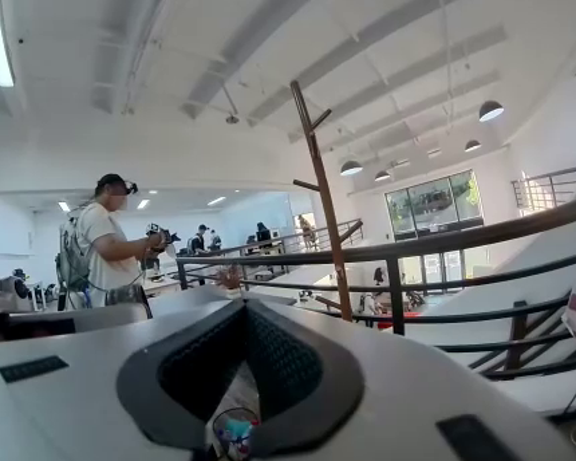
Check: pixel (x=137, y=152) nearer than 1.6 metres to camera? nope
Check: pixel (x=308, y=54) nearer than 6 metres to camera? yep
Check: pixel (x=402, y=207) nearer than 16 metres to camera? yep
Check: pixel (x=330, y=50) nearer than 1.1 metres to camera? nope
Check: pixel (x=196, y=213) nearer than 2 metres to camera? nope
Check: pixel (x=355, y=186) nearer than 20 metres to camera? yep
